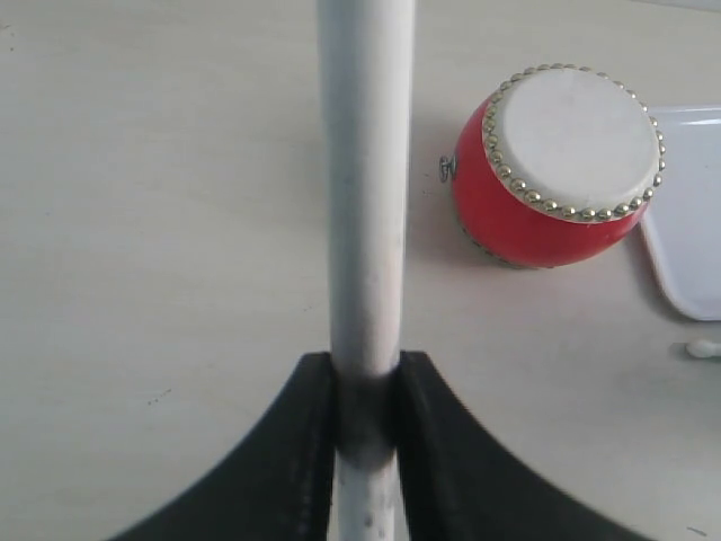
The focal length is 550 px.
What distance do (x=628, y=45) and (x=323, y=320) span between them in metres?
0.402

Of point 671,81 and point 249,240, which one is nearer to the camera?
point 249,240

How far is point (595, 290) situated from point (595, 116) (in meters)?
0.141

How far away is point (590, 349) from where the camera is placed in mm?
419

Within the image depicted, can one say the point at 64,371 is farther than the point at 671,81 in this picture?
No

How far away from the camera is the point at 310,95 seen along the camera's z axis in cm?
49.4

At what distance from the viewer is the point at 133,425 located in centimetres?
37.7

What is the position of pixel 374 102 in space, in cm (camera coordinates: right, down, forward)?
(0.2, -2.0, 7.8)

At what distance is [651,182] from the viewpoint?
35.9 cm

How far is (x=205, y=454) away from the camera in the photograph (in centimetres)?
37.3

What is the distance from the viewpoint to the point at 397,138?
8.2 centimetres

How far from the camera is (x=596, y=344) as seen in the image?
1.382ft

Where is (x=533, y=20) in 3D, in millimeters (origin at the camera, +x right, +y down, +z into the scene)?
(172, -220, 548)

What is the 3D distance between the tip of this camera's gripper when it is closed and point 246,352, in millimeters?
296

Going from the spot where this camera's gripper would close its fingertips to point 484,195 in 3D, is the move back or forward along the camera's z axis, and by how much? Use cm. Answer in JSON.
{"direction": "forward", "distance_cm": 26.1}

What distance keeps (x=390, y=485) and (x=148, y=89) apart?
0.448m

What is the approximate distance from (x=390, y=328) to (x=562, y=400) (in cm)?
34.9

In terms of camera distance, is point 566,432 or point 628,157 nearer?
point 628,157

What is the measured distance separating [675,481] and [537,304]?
0.149 meters

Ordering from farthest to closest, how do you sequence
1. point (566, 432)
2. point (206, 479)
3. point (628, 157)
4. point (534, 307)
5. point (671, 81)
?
point (671, 81) > point (534, 307) > point (566, 432) > point (628, 157) > point (206, 479)

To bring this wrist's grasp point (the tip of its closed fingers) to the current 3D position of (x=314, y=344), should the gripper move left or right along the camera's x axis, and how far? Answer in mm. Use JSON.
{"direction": "left", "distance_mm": 33}

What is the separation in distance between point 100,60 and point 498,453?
1.700 feet

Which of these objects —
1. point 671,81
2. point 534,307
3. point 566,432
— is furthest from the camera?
point 671,81

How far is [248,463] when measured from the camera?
0.076 metres

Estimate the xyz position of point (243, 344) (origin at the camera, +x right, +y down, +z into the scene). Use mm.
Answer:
(-83, 72, 403)

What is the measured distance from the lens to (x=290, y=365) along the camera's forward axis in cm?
39.9

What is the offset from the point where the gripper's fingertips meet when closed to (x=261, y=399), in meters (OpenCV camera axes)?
(-0.069, 0.076, 0.269)
